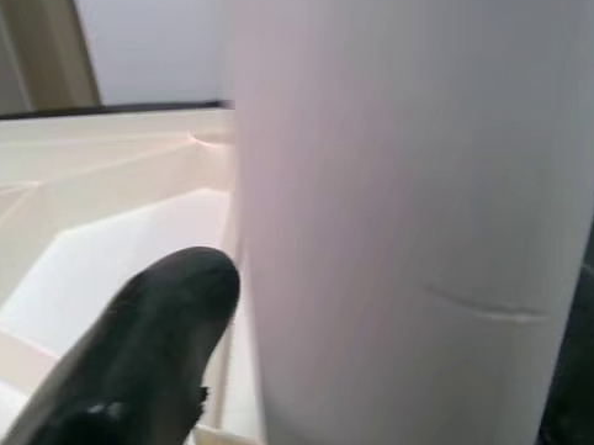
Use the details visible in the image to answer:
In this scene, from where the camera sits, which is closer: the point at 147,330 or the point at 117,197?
the point at 147,330

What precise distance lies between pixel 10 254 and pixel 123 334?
0.225 meters

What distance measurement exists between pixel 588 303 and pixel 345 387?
3.6cm

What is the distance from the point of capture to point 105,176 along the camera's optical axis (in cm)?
30.3

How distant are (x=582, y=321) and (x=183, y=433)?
56 mm

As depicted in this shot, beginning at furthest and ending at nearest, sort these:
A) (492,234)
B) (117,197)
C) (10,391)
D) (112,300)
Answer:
(117,197) → (10,391) → (112,300) → (492,234)

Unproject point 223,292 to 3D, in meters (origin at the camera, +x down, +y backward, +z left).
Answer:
(0.012, -0.086, 0.013)

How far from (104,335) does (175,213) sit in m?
0.240

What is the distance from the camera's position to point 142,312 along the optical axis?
0.070 m

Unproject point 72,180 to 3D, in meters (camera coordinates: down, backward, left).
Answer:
(-0.025, -0.296, 0.131)

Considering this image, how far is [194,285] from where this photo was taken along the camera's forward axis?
3.16 inches

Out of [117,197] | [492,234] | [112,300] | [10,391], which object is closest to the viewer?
[492,234]

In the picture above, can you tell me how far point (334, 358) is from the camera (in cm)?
6.1

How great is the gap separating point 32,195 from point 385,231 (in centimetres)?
27.7

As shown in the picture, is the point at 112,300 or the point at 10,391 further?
the point at 10,391

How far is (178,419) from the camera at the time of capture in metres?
0.067

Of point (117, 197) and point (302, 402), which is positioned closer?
point (302, 402)

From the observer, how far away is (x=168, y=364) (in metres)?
0.066

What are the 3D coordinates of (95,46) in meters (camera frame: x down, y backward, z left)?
(-0.191, -0.545, 0.219)

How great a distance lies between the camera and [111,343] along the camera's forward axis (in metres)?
0.064

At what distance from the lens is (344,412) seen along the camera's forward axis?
0.063m

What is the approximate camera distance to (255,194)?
2.45 inches
